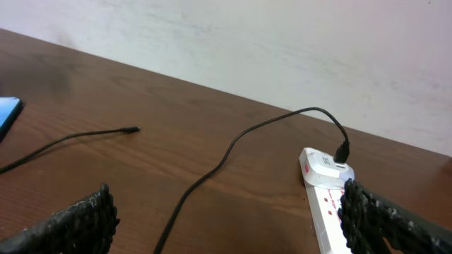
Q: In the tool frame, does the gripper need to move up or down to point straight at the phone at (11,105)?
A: down
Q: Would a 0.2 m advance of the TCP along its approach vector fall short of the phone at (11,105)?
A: yes
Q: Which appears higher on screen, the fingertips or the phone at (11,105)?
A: the phone at (11,105)
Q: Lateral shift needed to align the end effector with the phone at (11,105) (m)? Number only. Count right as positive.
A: -0.337
